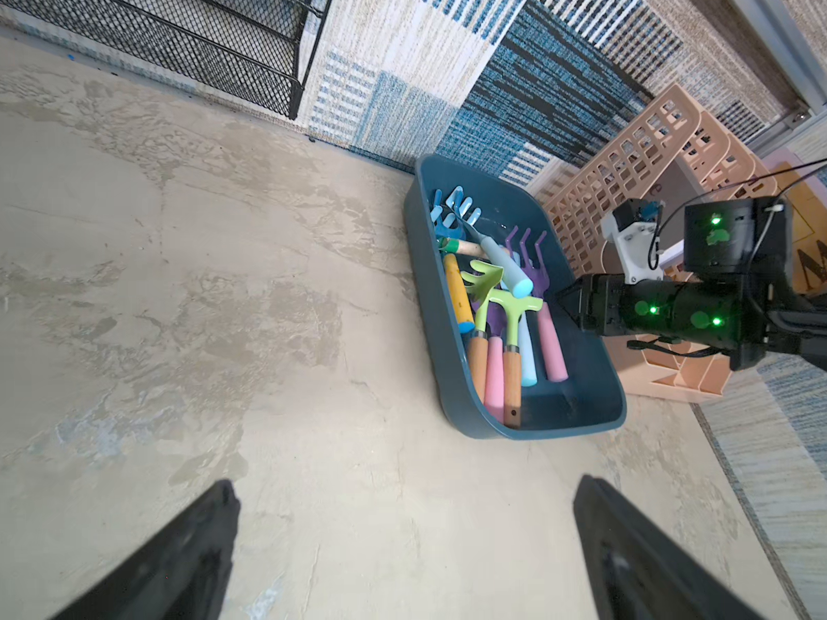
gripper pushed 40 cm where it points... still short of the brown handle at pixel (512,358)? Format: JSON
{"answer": false}
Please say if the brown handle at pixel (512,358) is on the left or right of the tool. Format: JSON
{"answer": "right"}
